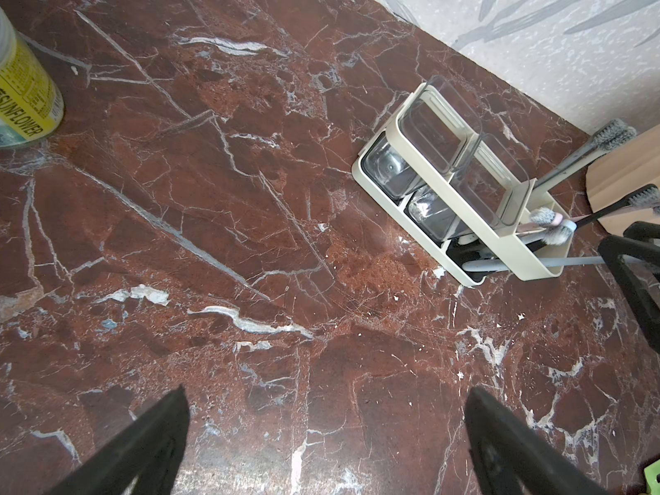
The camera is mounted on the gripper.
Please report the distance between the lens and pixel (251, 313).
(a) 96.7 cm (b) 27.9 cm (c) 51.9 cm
(b) 27.9 cm
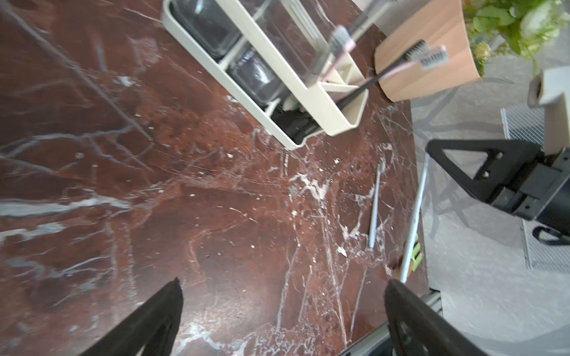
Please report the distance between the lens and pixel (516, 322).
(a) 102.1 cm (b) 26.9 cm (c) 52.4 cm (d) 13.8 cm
(c) 52.4 cm
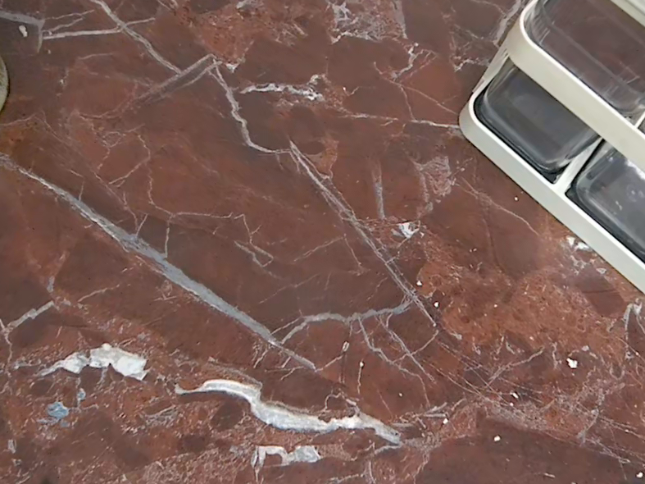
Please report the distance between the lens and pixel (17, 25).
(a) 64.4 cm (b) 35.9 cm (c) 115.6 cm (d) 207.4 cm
(b) 35.9 cm
